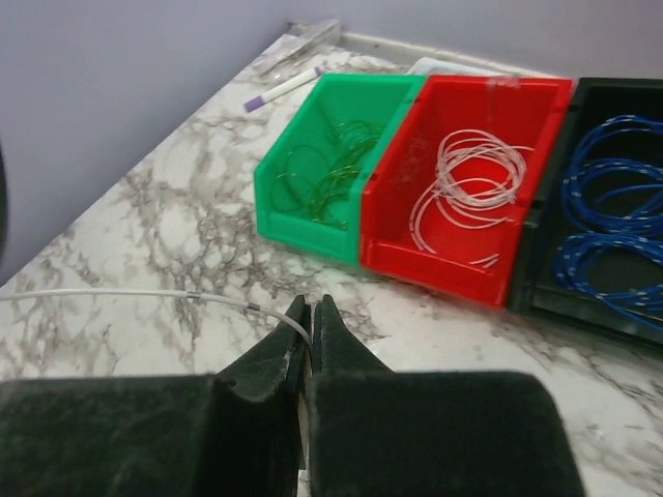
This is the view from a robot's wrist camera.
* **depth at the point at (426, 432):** 3.1 cm.
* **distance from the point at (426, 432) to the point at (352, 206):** 30.6 cm.
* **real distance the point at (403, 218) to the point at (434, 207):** 3.6 cm.
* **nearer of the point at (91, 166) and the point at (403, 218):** The point at (403, 218).
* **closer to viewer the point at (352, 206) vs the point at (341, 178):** The point at (352, 206).
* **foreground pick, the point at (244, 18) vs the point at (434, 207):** The point at (434, 207).
